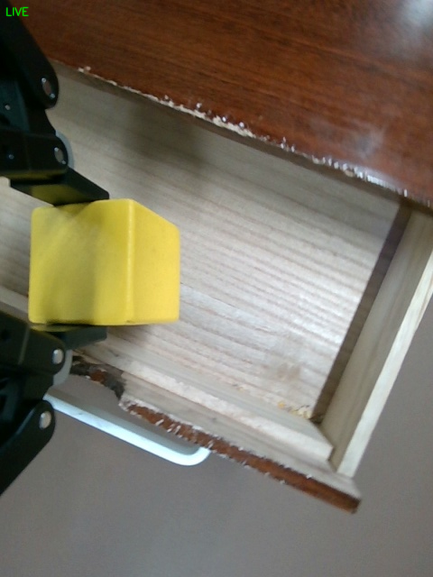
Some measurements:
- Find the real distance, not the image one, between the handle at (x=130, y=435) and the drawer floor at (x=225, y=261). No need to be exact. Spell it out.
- Thirteen centimetres
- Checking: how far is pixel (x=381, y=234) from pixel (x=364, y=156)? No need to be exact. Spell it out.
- Ten centimetres
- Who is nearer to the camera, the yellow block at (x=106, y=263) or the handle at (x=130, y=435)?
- The yellow block
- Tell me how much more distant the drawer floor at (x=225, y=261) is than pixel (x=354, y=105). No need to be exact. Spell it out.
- Nine centimetres
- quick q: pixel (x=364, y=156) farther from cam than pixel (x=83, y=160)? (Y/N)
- N
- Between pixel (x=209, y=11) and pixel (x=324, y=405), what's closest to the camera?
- Pixel (x=209, y=11)
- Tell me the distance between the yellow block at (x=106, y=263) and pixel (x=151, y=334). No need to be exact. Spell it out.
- Thirteen centimetres
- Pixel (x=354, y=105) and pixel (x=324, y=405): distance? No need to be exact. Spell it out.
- Nineteen centimetres
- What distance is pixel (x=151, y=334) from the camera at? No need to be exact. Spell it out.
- Twenty-six centimetres
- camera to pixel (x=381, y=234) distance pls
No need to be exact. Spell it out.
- Twenty-five centimetres
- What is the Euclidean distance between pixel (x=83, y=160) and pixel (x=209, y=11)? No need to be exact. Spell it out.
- Fourteen centimetres
